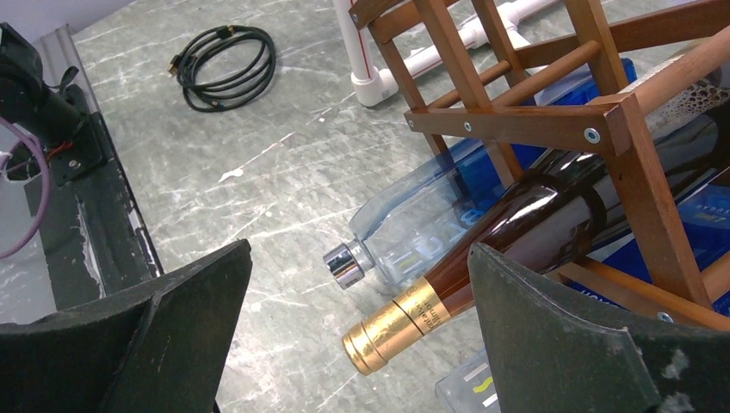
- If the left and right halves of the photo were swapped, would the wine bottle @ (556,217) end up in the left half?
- yes
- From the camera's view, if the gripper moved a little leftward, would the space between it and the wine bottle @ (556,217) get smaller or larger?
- larger
